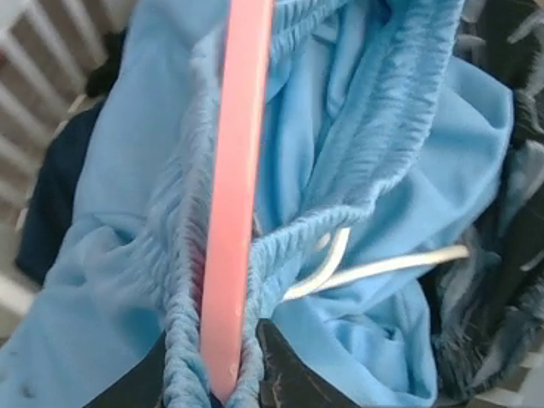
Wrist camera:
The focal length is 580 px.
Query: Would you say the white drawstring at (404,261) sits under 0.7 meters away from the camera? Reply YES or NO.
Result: YES
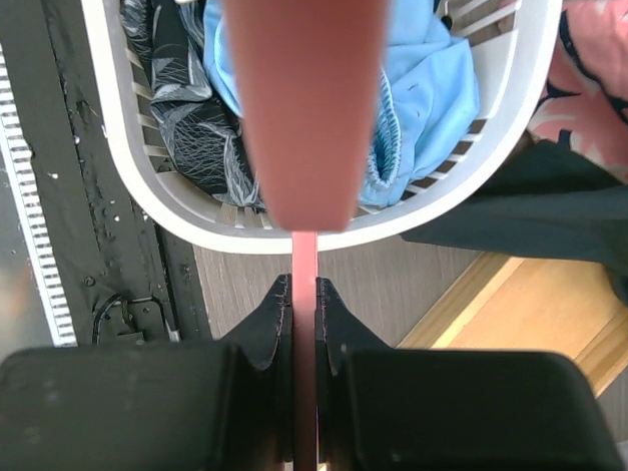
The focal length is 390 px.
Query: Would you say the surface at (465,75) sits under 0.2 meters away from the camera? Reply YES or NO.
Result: NO
